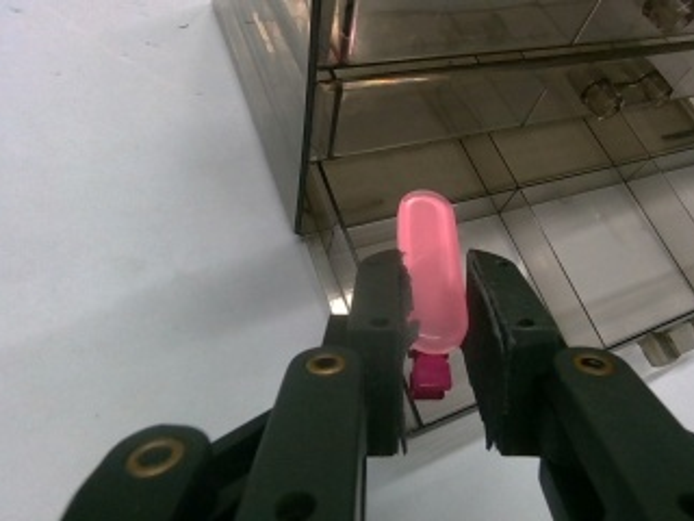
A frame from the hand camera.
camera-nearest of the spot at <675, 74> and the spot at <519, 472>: the spot at <519, 472>
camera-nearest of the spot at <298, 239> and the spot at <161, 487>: the spot at <161, 487>
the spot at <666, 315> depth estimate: 0.18 m
